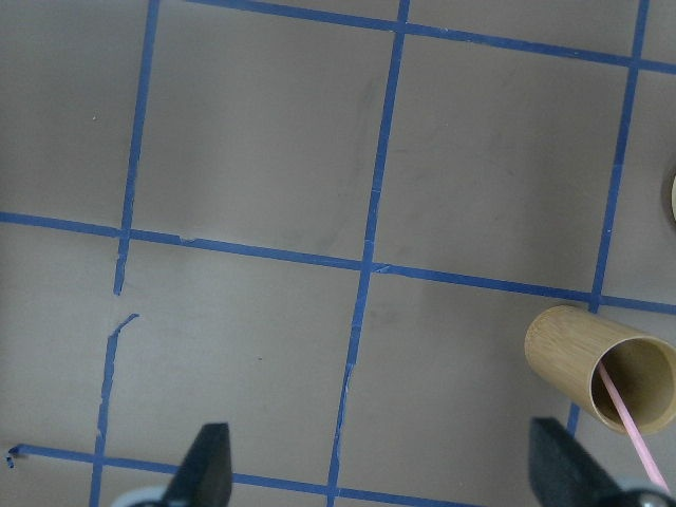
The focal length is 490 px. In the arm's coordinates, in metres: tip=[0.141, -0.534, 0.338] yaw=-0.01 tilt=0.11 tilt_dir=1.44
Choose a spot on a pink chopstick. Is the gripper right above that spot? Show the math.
Pink chopstick: pixel (646, 458)
Going straight down, the gripper lands at: (349, 308)
Offset right in the image ≈ 0.212 m
Offset up in the image ≈ -0.100 m
Image right, in the arm's axes = (cos(yaw), sin(yaw)) = (cos(-0.01), sin(-0.01)) = (1.000, -0.010)
Image up, in the arm's axes = (-sin(yaw), cos(yaw)) = (0.010, 1.000)
Move = offset right * image right + offset up * image up = 0.212 * (1.000, -0.010) + (-0.100) * (0.010, 1.000) = (0.211, -0.102) m
Target = tip + move = (0.141, -0.534) + (0.211, -0.102) = (0.352, -0.636) m
Distance to move = sqrt(0.211^2 + (-0.102)^2) = 0.234 m
Lined up (within 0.02 m)? 0.234 >= 0.02, so no
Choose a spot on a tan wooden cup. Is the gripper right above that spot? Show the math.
Tan wooden cup: pixel (568, 338)
Going straight down, the gripper lands at: (349, 308)
Offset right in the image ≈ 0.189 m
Offset up in the image ≈ -0.023 m
Image right, in the arm's axes = (cos(yaw), sin(yaw)) = (cos(-0.01), sin(-0.01)) = (1.000, -0.010)
Image up, in the arm's axes = (-sin(yaw), cos(yaw)) = (0.010, 1.000)
Move = offset right * image right + offset up * image up = 0.189 * (1.000, -0.010) + (-0.023) * (0.010, 1.000) = (0.189, -0.025) m
Target = tip + move = (0.141, -0.534) + (0.189, -0.025) = (0.330, -0.559) m
Distance to move = sqrt(0.189^2 + (-0.025)^2) = 0.191 m
Lined up (within 0.02 m)? 0.191 >= 0.02, so no
